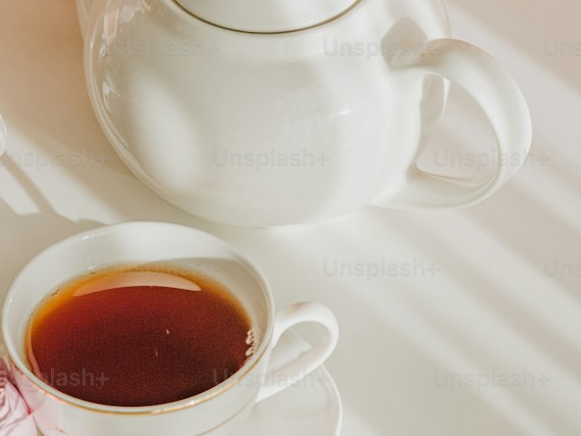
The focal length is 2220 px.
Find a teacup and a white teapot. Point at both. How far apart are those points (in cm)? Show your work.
Teacup: pixel (167, 420), depth ≈ 82.8 cm
White teapot: pixel (274, 61), depth ≈ 91.8 cm
Difference across the image ≈ 14.3 cm
Depth difference = 91.8 - 82.8 = 9.0 cm
Total distance = √(difference across the image² + depth difference²) = √(14.3² + 9.0²) = 16.9 cm
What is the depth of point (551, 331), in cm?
94.4
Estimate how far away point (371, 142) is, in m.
0.930
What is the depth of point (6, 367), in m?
0.857
